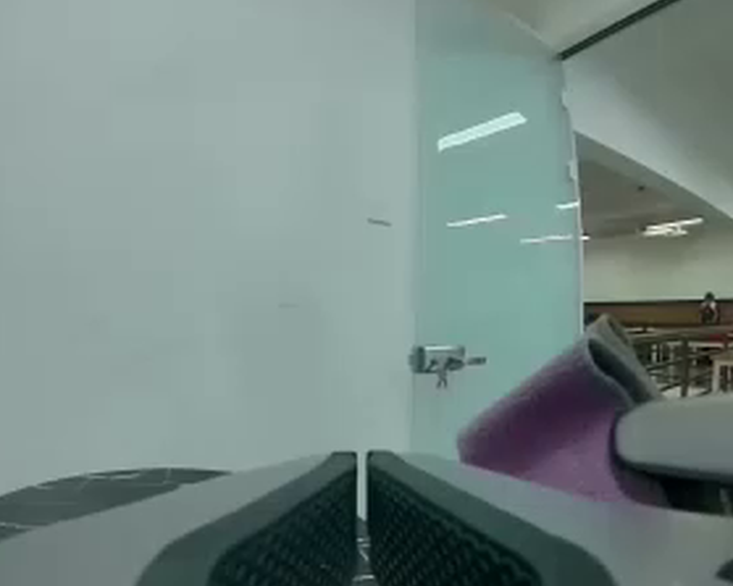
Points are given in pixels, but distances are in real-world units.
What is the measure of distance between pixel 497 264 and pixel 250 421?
3.205 feet

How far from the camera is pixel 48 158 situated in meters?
0.80

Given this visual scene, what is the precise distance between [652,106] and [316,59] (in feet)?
8.93

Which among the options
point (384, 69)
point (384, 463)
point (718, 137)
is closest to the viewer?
point (384, 463)

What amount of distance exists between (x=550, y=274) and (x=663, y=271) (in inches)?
120.45

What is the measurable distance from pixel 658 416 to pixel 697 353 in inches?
161.46

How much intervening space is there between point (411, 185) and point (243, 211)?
554 millimetres

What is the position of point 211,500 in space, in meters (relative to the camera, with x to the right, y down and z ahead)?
(-0.034, 0.046, 0.079)

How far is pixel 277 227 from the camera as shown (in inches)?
42.09

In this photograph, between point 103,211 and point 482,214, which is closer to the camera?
point 103,211

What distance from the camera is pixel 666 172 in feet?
8.49

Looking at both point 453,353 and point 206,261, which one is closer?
point 206,261

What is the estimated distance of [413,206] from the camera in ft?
4.15

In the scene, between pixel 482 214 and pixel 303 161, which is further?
pixel 482 214

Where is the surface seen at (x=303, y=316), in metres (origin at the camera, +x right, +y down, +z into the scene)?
(-0.174, 0.066, 1.088)

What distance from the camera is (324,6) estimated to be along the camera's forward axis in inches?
45.87

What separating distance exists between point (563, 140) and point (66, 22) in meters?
1.92

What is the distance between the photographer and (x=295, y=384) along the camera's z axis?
3.490 feet

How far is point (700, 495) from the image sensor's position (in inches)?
3.96

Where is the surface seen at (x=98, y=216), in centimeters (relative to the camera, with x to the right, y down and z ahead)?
(-66.7, -18.2, 86.2)

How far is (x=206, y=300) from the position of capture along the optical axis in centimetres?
97.6

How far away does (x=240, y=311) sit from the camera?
1012 mm

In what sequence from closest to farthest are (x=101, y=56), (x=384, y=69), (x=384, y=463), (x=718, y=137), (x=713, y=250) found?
1. (x=384, y=463)
2. (x=101, y=56)
3. (x=384, y=69)
4. (x=718, y=137)
5. (x=713, y=250)
